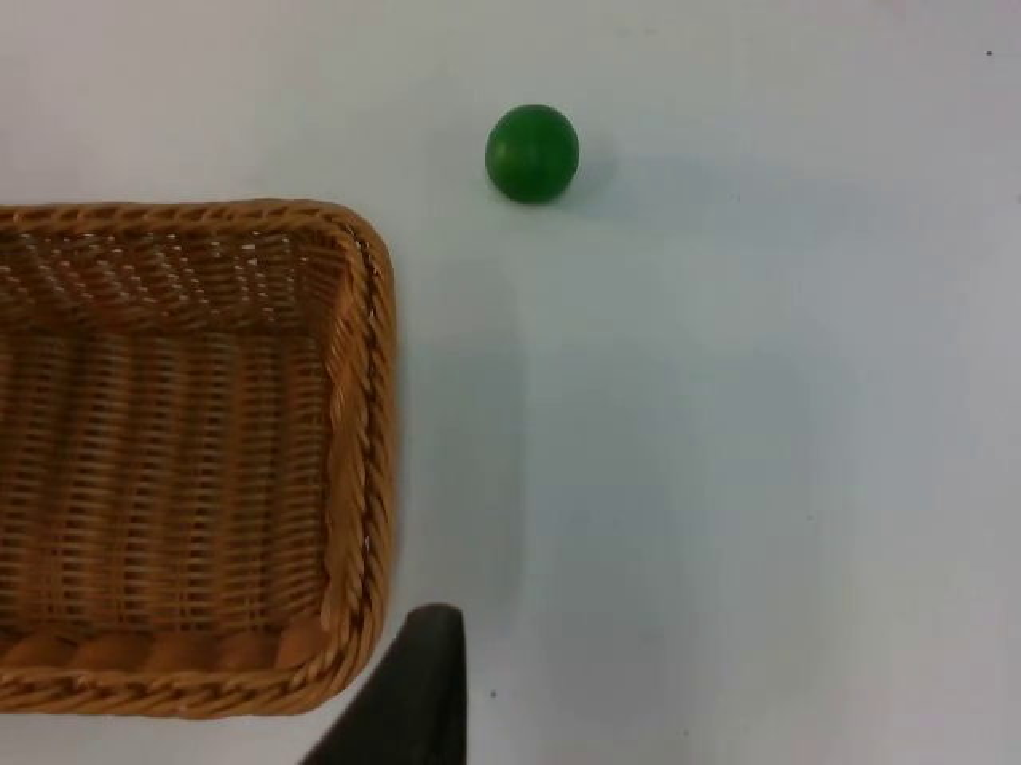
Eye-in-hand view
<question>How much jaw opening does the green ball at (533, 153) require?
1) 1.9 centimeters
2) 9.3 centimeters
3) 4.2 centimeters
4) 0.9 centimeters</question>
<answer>3</answer>
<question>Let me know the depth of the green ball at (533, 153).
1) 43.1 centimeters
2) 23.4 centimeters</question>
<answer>1</answer>
